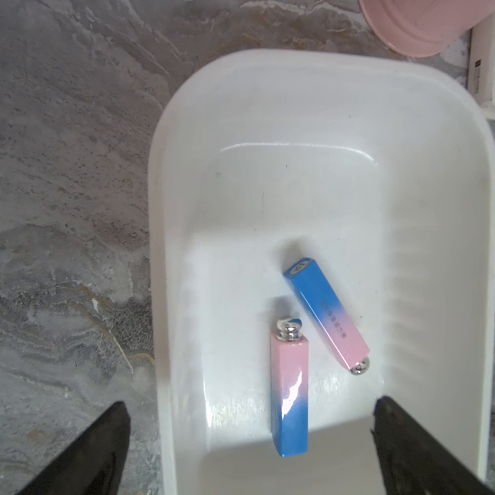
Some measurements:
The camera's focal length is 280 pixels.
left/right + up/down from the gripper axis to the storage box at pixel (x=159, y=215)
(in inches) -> Left by 1.4 in, then up by 2.1 in
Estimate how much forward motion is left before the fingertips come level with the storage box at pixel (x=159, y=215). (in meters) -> 0.038 m
